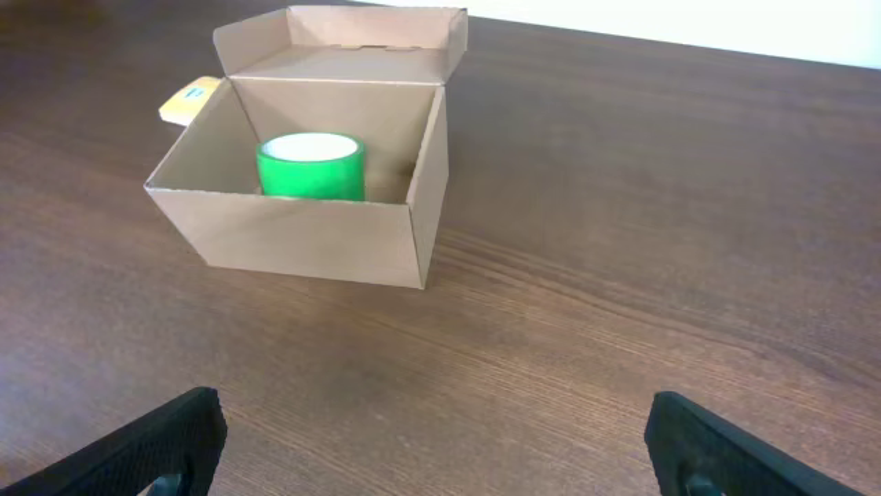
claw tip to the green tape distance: 27.9 cm
